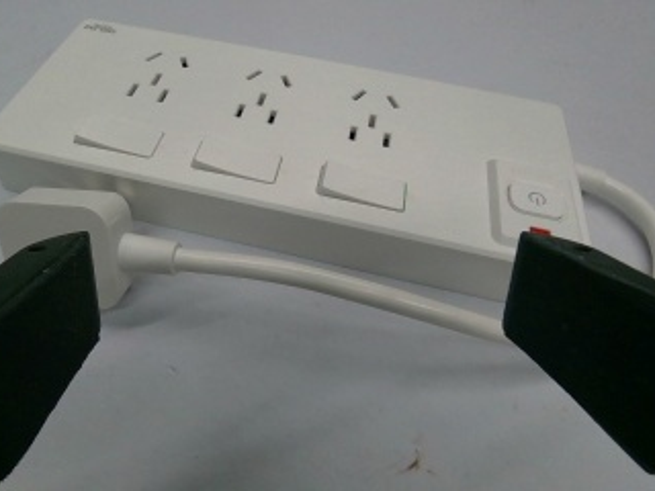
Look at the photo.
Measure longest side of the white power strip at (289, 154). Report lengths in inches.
8in
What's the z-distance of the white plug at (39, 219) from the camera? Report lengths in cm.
13cm
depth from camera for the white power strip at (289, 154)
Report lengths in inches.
6in
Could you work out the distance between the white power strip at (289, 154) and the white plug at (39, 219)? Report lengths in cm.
8cm
